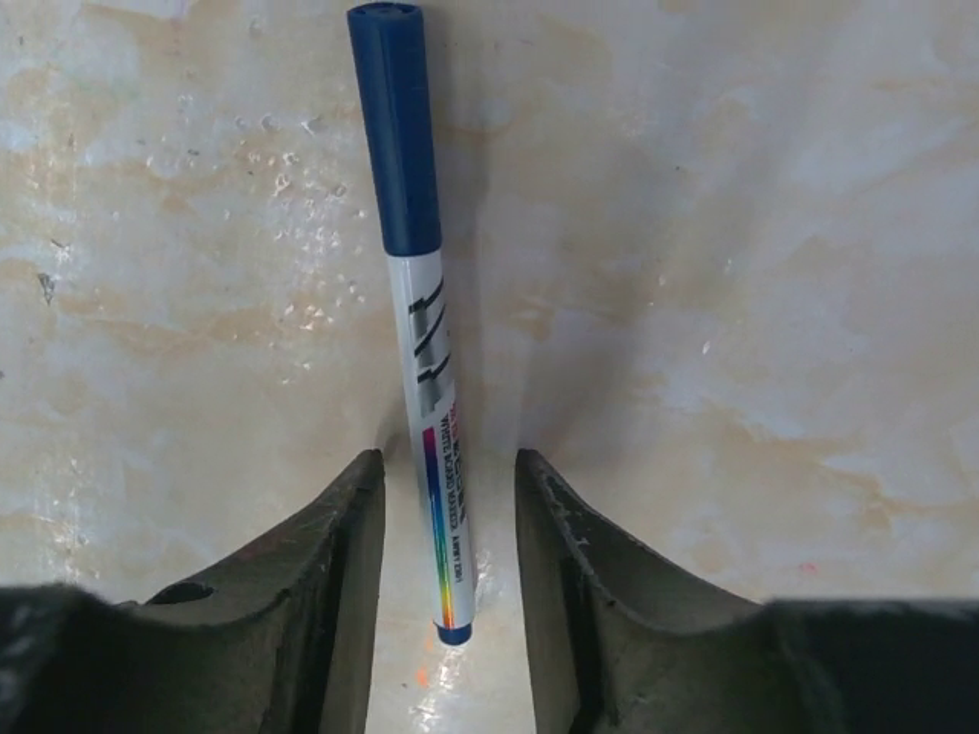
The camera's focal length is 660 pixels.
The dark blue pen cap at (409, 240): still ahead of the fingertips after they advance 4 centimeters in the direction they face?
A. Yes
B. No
B.
